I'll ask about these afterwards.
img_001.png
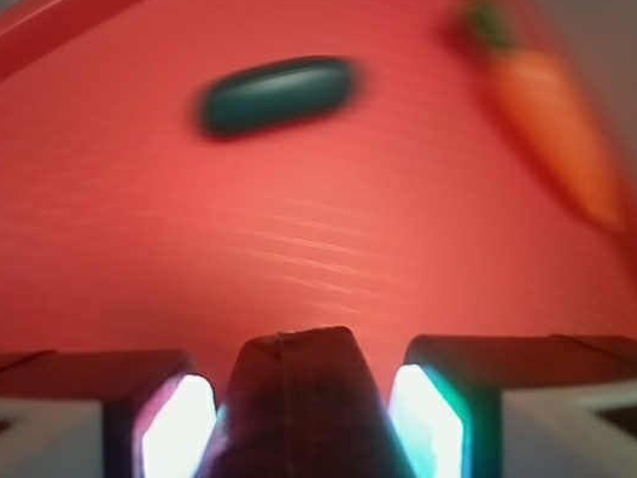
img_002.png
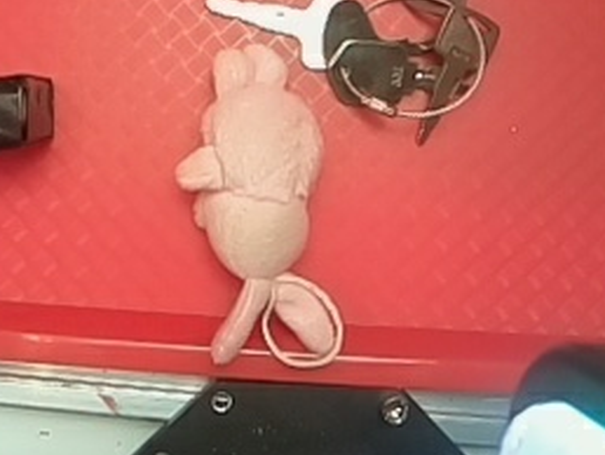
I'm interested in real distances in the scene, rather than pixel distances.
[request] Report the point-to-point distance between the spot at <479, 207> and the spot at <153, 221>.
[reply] 122 millimeters
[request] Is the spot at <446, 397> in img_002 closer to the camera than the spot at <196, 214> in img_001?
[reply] no
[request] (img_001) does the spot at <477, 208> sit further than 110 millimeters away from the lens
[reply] yes
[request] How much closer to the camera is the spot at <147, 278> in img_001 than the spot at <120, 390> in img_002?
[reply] 128 millimeters
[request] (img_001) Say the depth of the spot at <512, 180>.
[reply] 195 millimeters
